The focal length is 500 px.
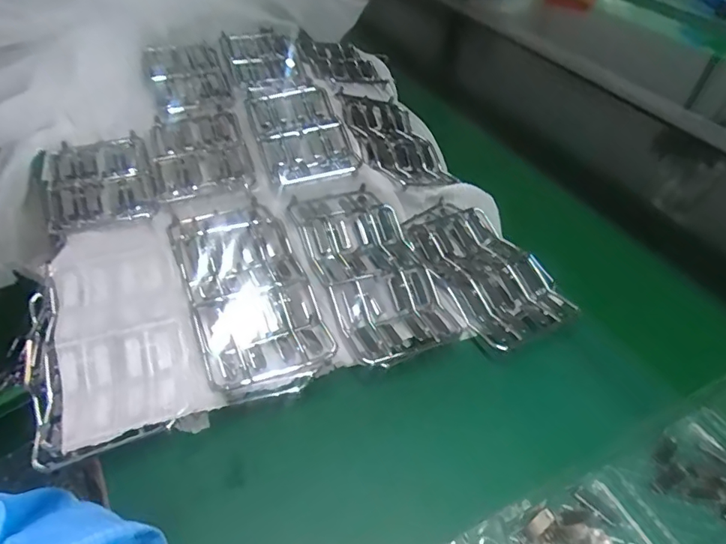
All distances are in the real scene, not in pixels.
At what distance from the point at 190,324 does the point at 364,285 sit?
0.134 m

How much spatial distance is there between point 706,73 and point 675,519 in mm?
1242

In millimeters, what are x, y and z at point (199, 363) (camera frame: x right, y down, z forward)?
(-113, 63, 345)

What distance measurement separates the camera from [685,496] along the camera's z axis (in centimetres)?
32.3

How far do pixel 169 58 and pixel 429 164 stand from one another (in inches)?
19.20

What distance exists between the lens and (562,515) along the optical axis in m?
0.310

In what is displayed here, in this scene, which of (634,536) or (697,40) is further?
(697,40)

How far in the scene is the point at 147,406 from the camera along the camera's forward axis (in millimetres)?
319

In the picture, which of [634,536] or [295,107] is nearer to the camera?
[634,536]

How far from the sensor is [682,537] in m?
0.305

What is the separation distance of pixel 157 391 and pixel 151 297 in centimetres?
8.0

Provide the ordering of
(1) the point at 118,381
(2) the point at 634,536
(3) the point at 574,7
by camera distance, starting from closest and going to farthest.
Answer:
(2) the point at 634,536
(1) the point at 118,381
(3) the point at 574,7

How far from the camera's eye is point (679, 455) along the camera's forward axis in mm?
340

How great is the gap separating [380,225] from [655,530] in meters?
0.297

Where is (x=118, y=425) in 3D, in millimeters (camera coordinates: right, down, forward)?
(-150, 95, 309)

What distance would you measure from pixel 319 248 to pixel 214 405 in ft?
0.524

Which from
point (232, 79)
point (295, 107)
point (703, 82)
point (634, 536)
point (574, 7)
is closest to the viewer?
point (634, 536)

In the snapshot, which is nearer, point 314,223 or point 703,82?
point 314,223

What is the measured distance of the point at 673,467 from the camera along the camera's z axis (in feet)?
1.099

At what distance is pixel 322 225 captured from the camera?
43.6 centimetres

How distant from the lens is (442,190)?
1.702 ft

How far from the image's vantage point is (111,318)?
0.366m

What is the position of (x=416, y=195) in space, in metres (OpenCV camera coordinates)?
(0.055, -0.078, 0.511)
